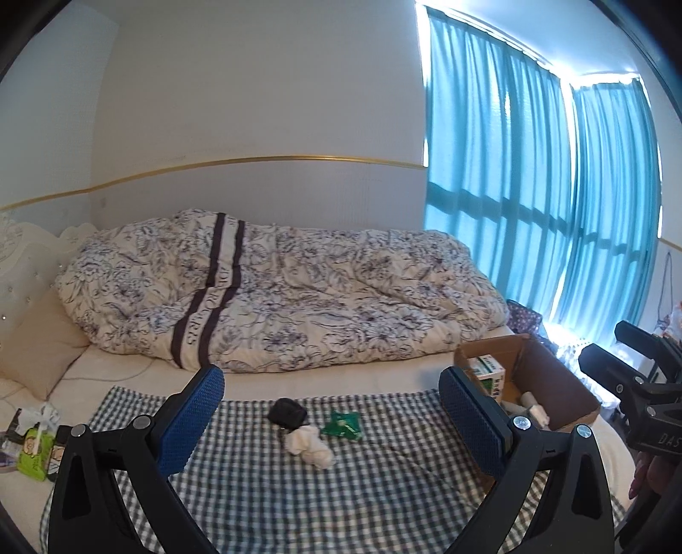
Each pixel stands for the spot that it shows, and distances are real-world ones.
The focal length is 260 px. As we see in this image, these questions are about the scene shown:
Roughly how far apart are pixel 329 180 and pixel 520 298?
72.57 inches

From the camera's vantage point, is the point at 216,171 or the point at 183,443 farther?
the point at 216,171

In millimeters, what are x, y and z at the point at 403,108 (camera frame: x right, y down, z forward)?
(396, -1001, 1131)

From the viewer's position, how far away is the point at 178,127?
1.043 m

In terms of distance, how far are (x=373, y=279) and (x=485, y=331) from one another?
16.19 inches

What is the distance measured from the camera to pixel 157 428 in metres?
0.061

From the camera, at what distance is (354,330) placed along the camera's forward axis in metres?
0.680

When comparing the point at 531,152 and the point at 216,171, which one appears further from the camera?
the point at 531,152

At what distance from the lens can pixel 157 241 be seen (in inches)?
32.17

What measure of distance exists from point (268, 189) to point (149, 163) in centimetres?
75.3

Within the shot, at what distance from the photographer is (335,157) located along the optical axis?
1.213 metres

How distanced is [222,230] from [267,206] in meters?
0.394

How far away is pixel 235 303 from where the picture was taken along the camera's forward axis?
2.605ft

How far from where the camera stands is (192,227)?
0.858 m

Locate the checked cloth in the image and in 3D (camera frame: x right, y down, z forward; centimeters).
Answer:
[384, 482], at (9.1, 32.1, 35.4)

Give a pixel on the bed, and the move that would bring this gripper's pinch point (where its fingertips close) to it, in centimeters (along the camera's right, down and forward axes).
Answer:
(299,375), offset (-7.9, 17.3, 50.2)

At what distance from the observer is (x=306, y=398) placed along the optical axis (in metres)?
0.548

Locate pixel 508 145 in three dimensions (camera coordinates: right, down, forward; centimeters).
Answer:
(122.8, -101.8, 129.1)

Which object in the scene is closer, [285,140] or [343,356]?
[343,356]
